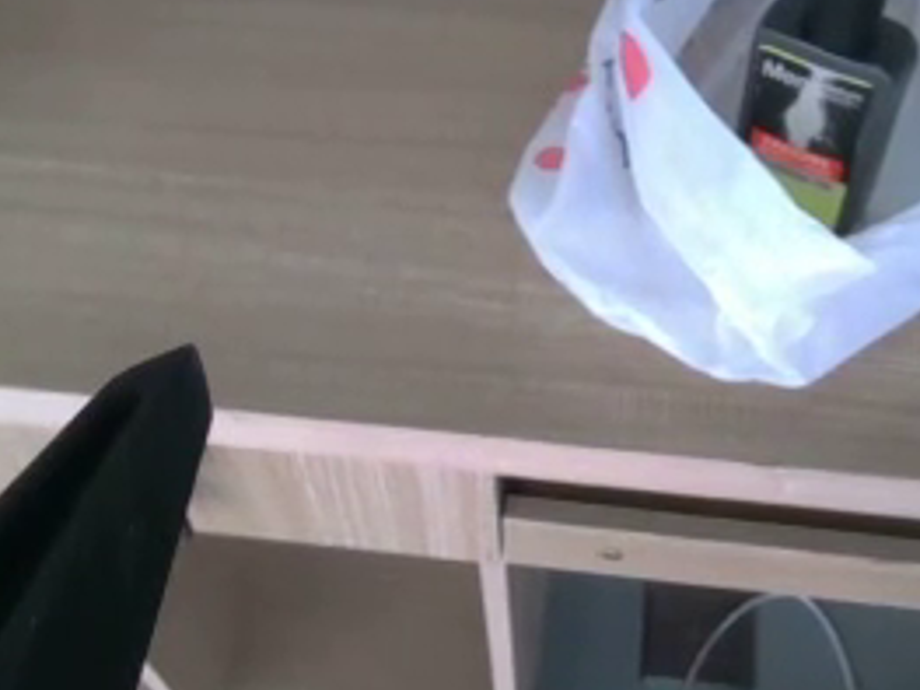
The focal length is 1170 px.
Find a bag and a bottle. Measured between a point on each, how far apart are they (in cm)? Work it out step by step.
Bag: at (669, 232), depth ≈ 45.1 cm
Bottle: at (834, 50), depth ≈ 44.5 cm
Difference across the image ≈ 9.3 cm
Depth difference = 45.1 - 44.5 = 0.6 cm
Total distance = sqrt(difference across the image^2 + depth difference^2) = sqrt(9.3^2 + 0.6^2) = 9.3 cm
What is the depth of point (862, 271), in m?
0.408
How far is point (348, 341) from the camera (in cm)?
48.6
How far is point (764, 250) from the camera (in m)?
0.418
